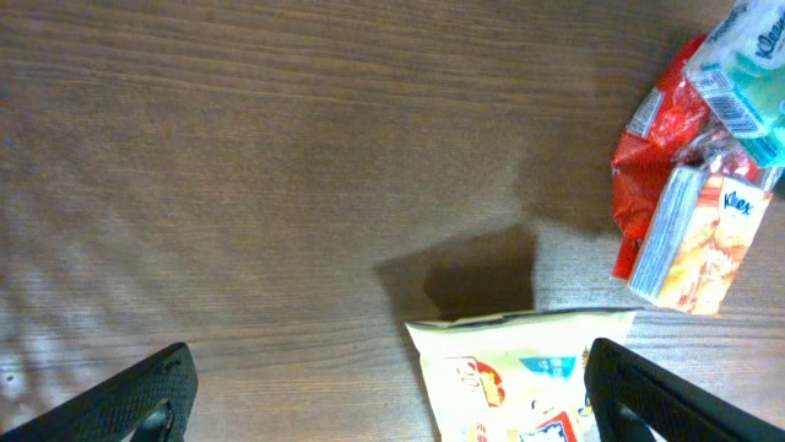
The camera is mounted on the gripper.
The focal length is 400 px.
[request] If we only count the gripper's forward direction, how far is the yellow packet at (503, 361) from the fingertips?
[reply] 101 millimetres
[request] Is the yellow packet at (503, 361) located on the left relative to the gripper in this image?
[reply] no
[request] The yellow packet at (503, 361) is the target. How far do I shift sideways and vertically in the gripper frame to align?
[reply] right: 64 millimetres; down: 102 millimetres
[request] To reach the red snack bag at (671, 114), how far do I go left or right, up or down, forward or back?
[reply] right: 161 millimetres; up: 28 millimetres; forward: 161 millimetres
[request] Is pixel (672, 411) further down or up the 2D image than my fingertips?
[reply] down
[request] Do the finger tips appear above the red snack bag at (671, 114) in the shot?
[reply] no
